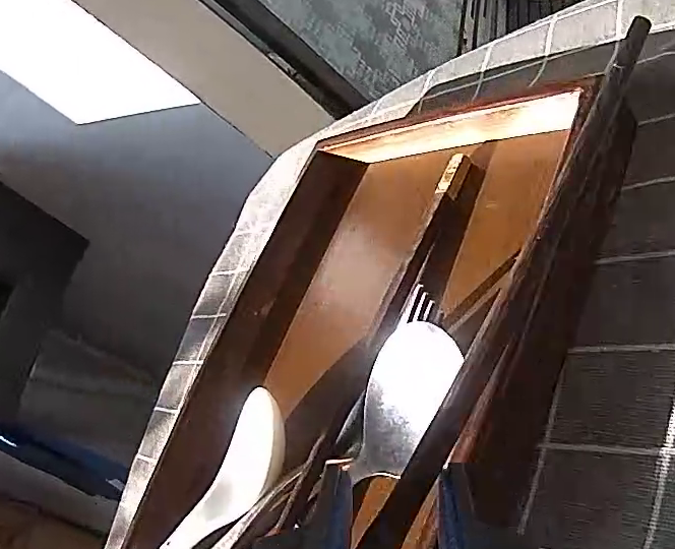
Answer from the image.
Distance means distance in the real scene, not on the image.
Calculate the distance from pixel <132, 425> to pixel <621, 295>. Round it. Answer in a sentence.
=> I'd say 112 cm.
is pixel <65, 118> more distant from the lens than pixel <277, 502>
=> Yep
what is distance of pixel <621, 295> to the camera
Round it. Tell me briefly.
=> Roughly 18 cm from the viewpoint.
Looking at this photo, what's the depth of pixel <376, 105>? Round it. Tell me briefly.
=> Around 38 cm.
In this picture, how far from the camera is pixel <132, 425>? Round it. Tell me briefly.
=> 115 cm.
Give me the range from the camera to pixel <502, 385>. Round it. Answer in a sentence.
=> The depth is 17 cm.
